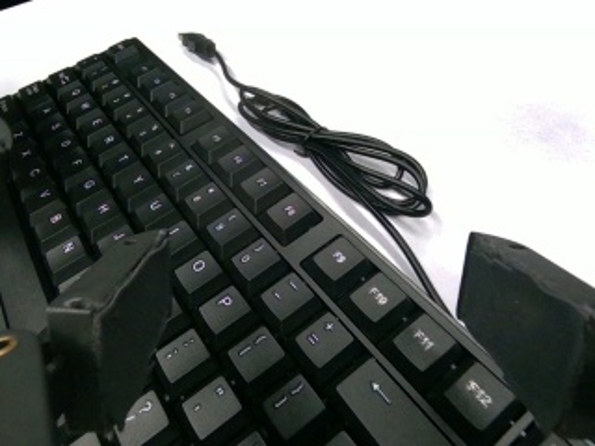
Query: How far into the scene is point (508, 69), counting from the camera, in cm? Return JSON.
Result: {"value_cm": 23.9}
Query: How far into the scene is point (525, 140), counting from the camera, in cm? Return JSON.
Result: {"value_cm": 20.1}
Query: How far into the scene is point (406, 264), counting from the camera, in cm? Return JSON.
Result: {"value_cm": 16.0}
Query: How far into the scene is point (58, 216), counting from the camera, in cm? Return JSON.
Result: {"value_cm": 16.8}
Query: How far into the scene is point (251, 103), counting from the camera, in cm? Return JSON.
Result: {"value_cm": 22.2}
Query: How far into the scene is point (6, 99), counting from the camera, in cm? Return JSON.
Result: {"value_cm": 23.1}
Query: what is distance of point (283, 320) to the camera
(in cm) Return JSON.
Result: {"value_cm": 12.9}
